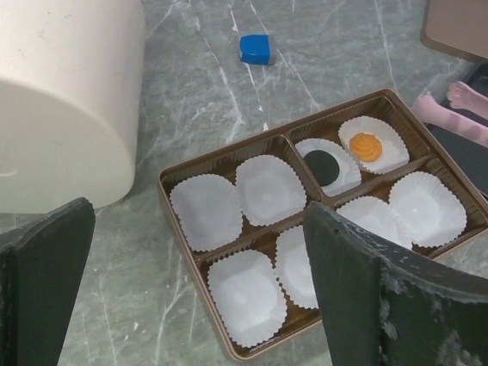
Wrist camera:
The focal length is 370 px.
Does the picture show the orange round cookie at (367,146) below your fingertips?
no
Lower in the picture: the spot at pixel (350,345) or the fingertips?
the spot at pixel (350,345)
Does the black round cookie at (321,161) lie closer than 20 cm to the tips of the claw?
no
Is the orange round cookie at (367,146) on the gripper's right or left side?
right
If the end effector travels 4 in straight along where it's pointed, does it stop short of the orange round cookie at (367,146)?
yes
